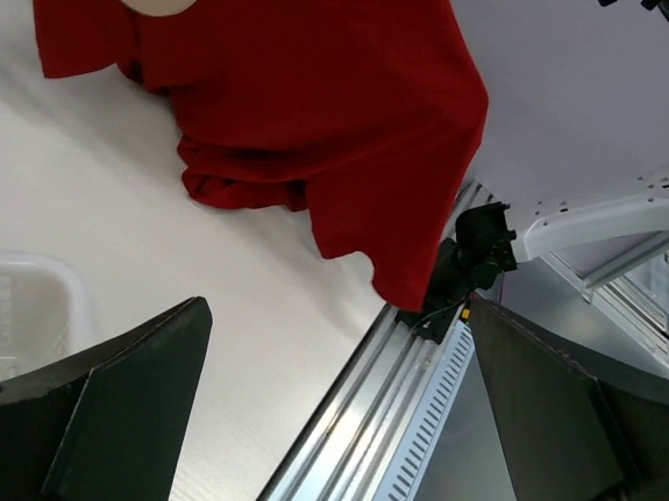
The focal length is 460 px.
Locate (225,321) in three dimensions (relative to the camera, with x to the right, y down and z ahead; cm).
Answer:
(-11.6, 7.5, 48.6)

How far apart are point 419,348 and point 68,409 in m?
0.545

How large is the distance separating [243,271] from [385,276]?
6.50 inches

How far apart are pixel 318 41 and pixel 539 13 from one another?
1.511ft

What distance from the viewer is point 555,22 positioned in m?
0.664

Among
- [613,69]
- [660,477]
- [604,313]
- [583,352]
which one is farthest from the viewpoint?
[604,313]

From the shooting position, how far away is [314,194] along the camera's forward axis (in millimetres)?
520

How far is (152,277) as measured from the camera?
1.562 feet

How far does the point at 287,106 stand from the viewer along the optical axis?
0.452m

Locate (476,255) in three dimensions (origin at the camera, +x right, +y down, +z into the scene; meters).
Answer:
(0.176, 0.006, 0.558)

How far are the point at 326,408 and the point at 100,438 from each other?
1.389 feet

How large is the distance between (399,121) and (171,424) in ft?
1.116

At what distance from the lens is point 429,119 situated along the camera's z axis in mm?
381

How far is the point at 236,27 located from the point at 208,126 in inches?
5.36

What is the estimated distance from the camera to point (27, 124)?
1.659ft

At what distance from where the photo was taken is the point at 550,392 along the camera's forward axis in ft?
0.300

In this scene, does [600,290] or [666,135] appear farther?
[600,290]

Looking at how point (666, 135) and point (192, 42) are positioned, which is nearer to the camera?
point (192, 42)

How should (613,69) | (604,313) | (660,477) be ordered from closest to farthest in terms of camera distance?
(660,477) → (613,69) → (604,313)

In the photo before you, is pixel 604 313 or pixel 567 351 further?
pixel 604 313

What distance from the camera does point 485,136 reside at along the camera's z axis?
821 millimetres

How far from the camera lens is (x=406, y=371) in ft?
1.825

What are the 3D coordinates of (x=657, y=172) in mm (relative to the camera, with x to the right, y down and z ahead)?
(361, -87, 491)
